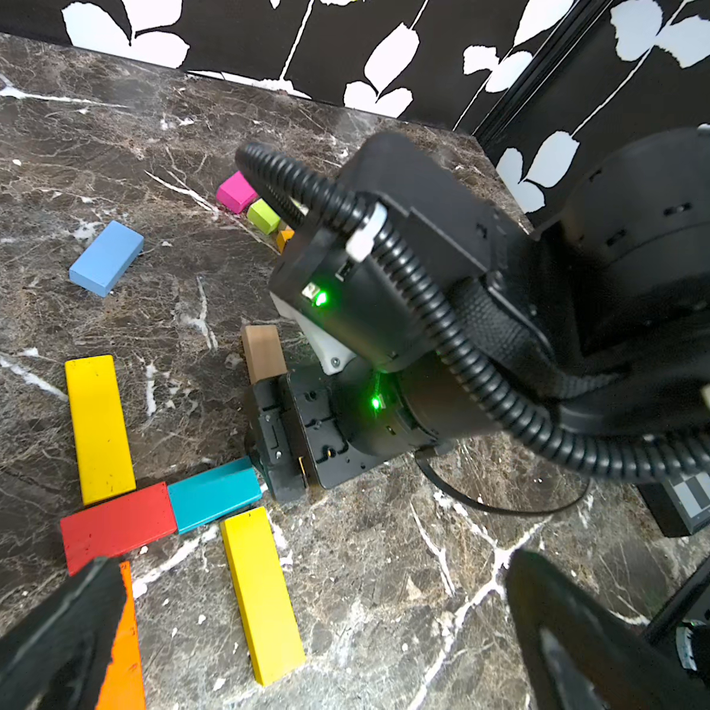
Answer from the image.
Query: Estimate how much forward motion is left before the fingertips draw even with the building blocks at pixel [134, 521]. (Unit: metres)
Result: 0.108 m
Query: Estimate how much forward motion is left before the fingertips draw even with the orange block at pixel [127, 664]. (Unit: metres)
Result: 0.055 m
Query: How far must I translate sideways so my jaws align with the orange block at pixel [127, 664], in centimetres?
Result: 9.7 cm to the left
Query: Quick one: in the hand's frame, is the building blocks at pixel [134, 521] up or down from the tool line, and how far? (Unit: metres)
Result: 0.111 m down
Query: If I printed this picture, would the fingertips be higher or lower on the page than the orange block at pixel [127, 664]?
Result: higher
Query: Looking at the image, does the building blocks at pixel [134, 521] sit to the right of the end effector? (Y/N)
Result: N
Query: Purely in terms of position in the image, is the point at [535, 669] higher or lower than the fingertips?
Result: lower
